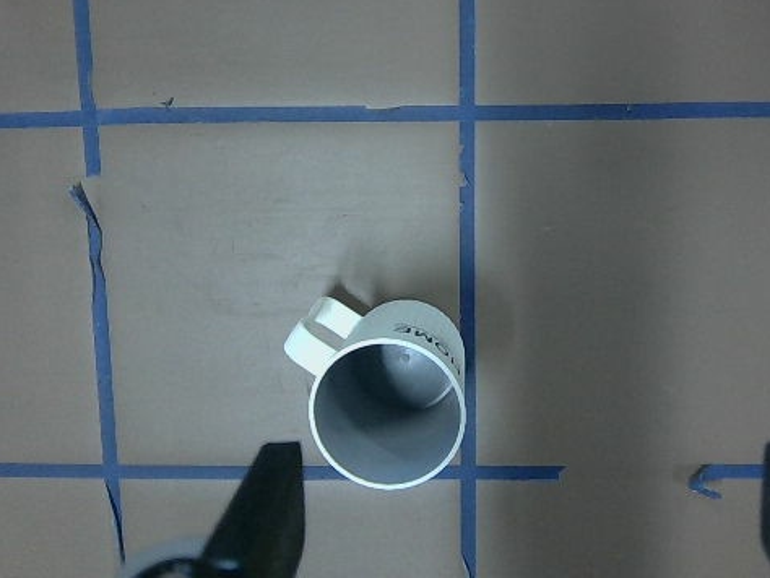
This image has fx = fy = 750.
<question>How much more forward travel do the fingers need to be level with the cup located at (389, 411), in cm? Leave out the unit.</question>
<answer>31.2</answer>
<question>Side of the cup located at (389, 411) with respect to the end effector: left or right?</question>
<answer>left</answer>
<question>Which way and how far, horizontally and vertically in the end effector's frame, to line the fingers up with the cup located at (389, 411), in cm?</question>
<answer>6.4 left, then 11.8 down</answer>
